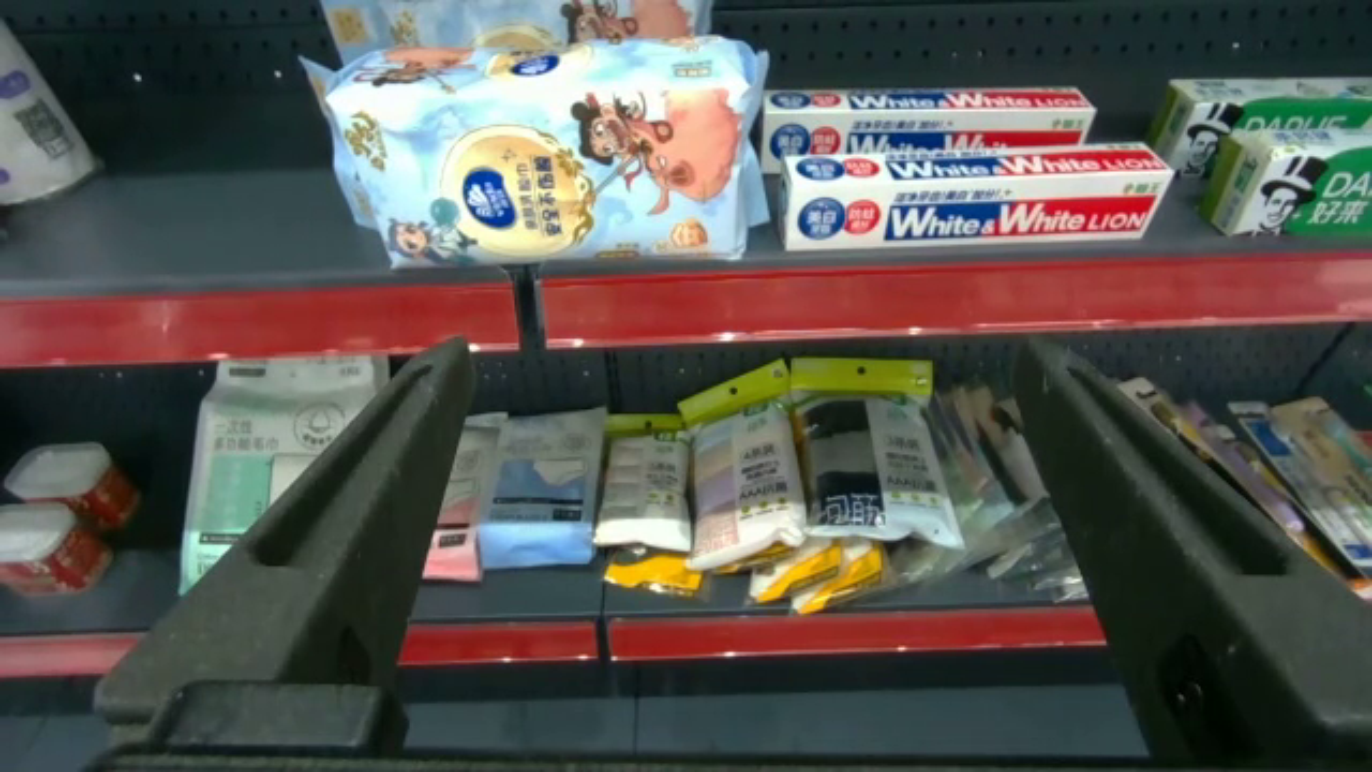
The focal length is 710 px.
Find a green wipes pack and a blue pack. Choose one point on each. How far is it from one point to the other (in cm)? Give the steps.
Green wipes pack: pixel (1293, 174), depth ≈ 39.0 cm
Blue pack: pixel (569, 151), depth ≈ 35.6 cm
Difference across the image ≈ 40.1 cm
Depth difference = 39.0 - 35.6 = 3.4 cm
Total distance = √(difference across the image² + depth difference²) = √(40.1² + 3.4²) = 40.2 cm
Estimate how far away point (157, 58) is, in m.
0.614
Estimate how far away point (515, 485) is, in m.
0.778
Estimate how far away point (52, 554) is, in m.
0.724
